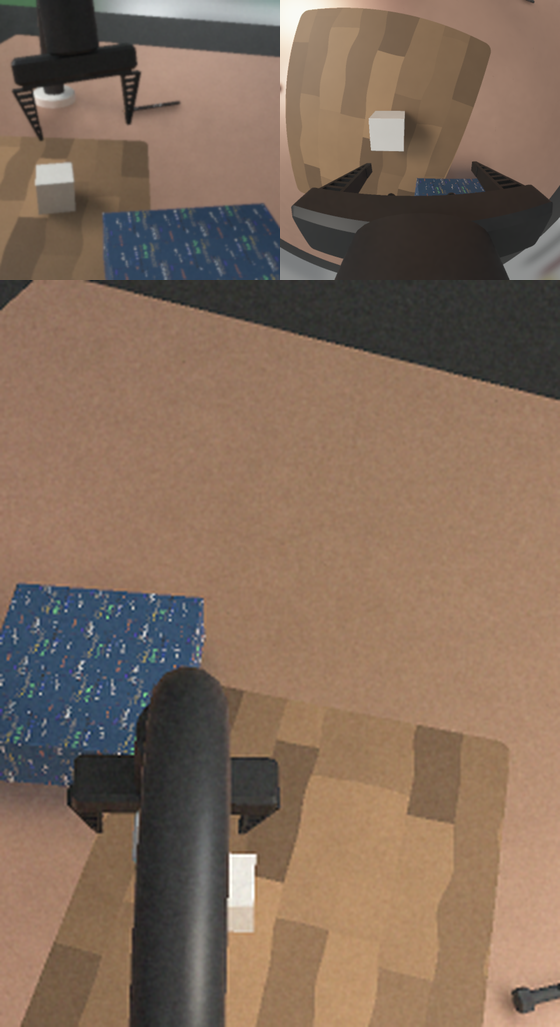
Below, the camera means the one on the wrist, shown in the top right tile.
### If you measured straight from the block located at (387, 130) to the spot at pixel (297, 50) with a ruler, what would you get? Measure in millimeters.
240 millimeters

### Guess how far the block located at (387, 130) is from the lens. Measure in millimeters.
202 millimeters

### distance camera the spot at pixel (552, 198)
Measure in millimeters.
1634 millimeters

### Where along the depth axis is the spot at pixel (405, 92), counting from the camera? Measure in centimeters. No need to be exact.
23 centimeters

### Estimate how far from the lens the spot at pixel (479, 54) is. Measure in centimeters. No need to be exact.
21 centimeters

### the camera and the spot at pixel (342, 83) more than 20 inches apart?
no

